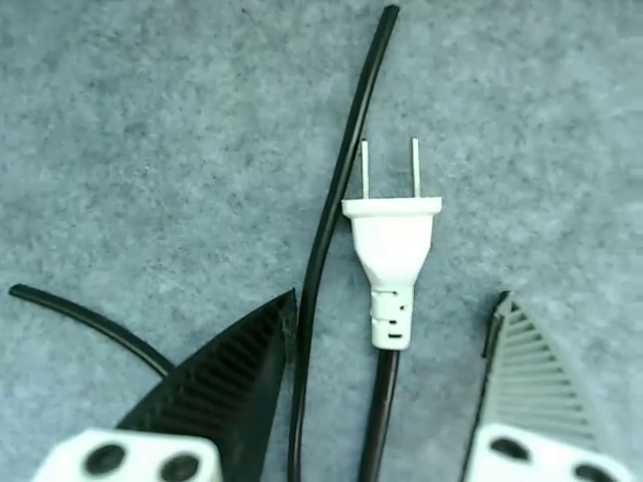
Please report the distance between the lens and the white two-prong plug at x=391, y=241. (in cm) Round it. Close to 12 cm.
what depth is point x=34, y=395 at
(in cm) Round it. I'd estimate 14 cm.
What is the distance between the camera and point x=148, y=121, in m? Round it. The camera is 0.14 m from point x=148, y=121.
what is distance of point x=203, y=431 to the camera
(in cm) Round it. Roughly 8 cm from the viewpoint.
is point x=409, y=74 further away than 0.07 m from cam Yep
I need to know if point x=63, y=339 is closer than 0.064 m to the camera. Nope
